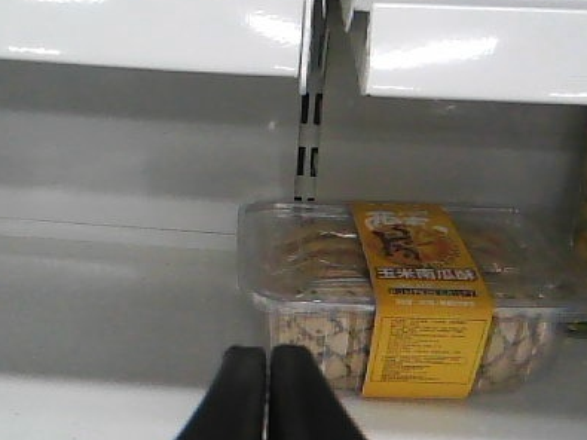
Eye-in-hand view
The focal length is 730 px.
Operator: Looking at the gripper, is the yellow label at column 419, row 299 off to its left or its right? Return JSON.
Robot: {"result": "right"}
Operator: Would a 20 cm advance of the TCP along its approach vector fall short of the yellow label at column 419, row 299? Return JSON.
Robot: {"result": true}
